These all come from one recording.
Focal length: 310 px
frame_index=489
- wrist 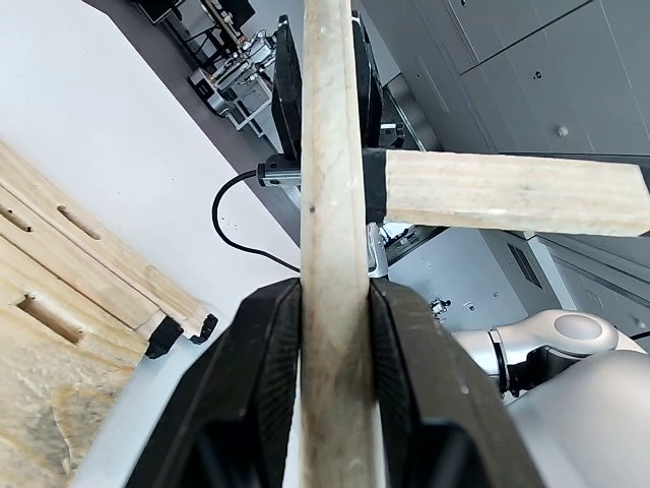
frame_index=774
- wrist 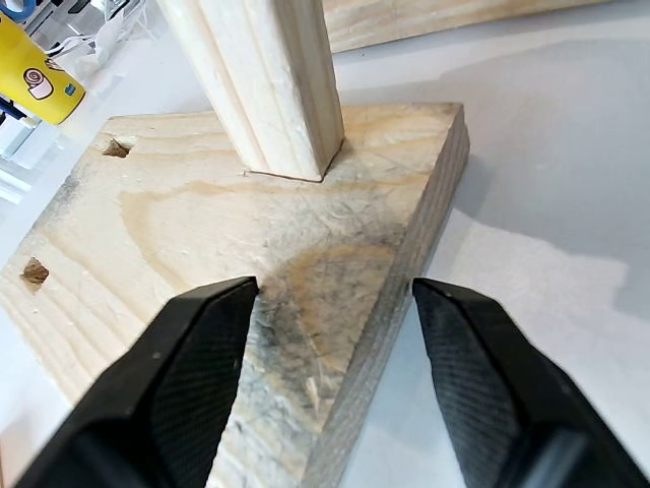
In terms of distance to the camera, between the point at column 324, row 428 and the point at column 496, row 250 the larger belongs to the point at column 496, row 250.
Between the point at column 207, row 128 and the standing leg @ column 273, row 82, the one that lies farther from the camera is the point at column 207, row 128.
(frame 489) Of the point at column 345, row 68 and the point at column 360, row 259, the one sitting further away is the point at column 345, row 68.
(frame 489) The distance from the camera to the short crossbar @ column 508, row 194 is 4.6 in.
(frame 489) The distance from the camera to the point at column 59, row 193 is 9.1 in.
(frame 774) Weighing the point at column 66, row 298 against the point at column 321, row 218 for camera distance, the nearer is the point at column 321, row 218.
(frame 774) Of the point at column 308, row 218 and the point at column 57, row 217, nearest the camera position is the point at column 308, row 218.
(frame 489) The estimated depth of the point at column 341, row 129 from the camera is 4.1 in.
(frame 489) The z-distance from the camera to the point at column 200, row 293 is 13.1 in.
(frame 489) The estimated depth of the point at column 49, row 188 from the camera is 8.9 in.
